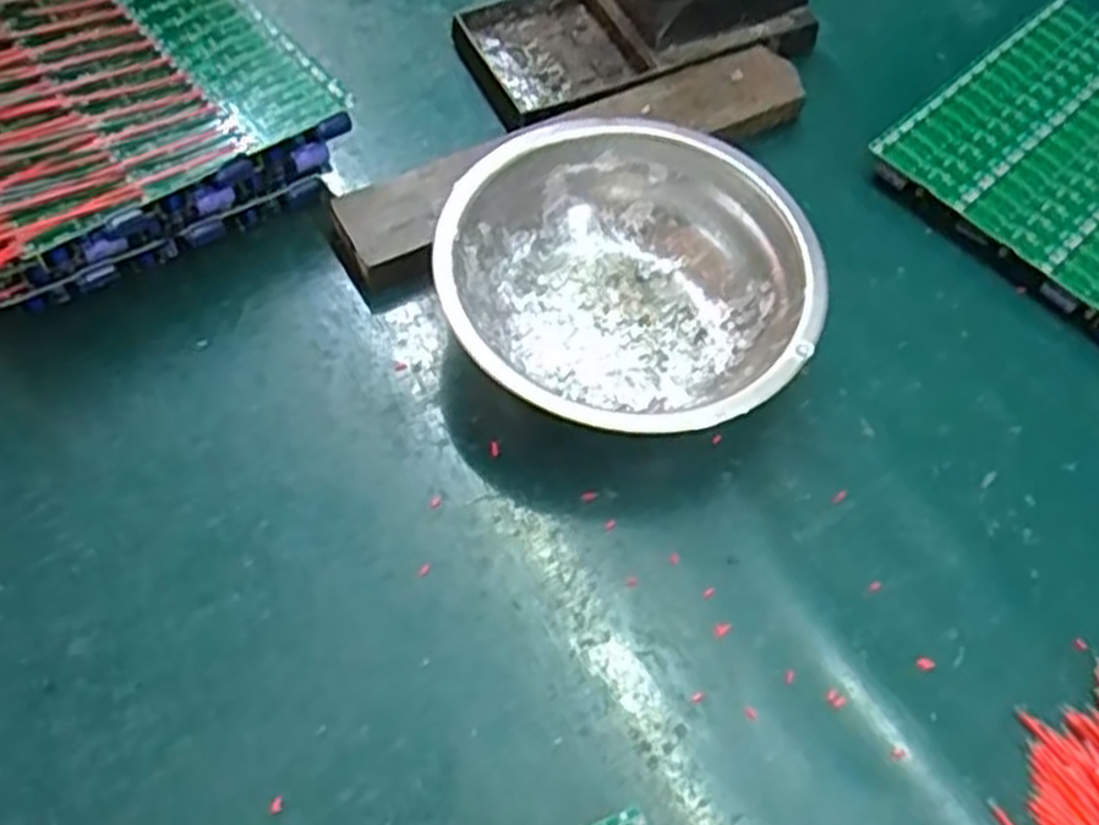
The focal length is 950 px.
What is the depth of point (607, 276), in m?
0.314
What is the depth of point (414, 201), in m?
0.365
